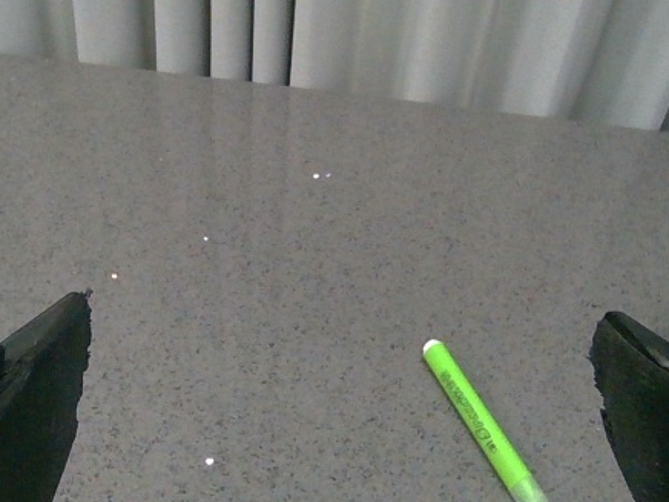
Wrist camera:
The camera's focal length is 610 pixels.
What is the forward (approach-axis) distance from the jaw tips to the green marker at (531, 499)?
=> 0.104 m.
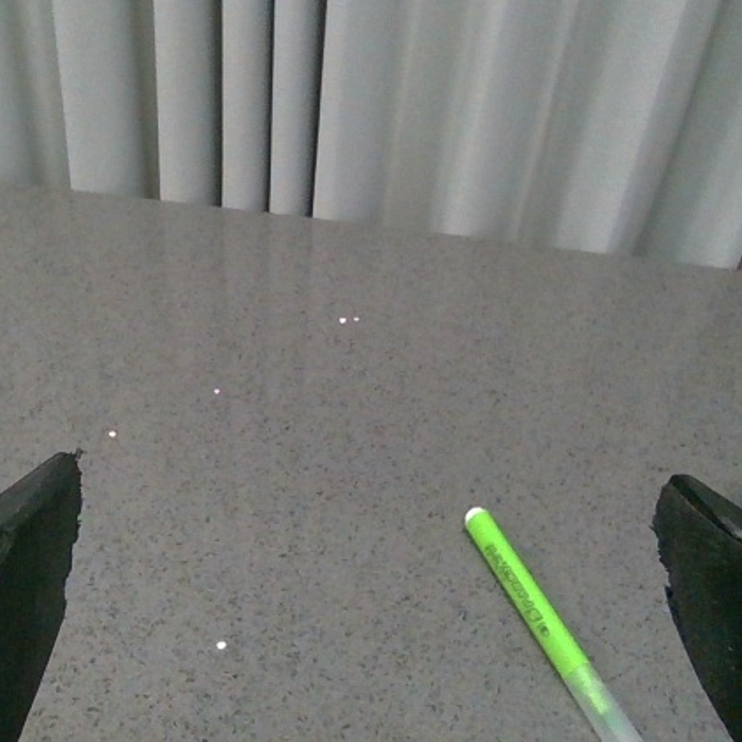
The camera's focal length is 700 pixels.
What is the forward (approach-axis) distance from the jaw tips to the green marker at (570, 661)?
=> 0.116 m.
